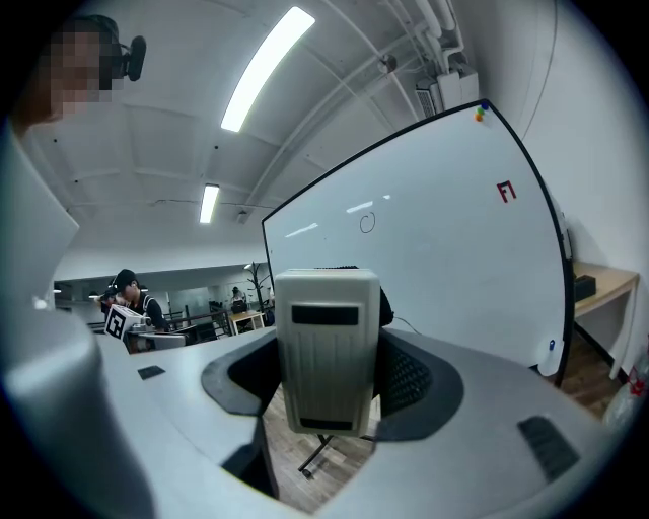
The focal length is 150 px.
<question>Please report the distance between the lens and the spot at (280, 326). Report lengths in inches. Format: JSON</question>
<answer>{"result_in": 3.0}</answer>
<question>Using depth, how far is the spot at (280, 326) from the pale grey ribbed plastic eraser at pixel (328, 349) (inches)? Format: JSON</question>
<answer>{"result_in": 1.1}</answer>
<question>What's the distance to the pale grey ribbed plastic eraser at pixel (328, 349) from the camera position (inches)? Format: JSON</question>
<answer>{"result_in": 2.9}</answer>
